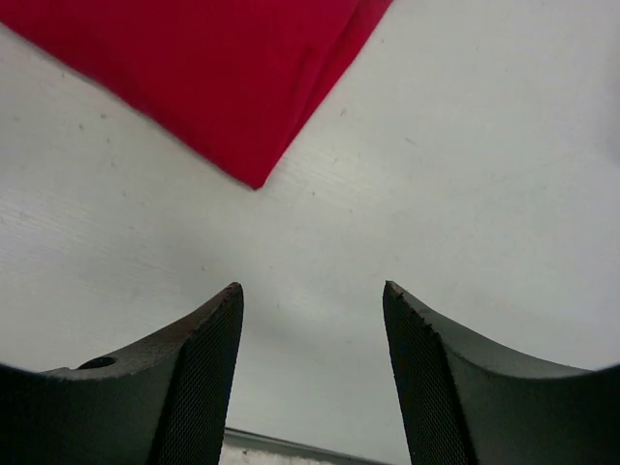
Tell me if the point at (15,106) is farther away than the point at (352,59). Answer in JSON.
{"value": false}
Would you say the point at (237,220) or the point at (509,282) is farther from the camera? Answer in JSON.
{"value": "point at (509,282)"}
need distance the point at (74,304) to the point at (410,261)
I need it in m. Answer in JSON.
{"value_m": 0.260}
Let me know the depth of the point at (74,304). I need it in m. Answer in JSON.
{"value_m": 0.262}
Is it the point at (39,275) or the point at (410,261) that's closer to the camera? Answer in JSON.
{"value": "point at (39,275)"}
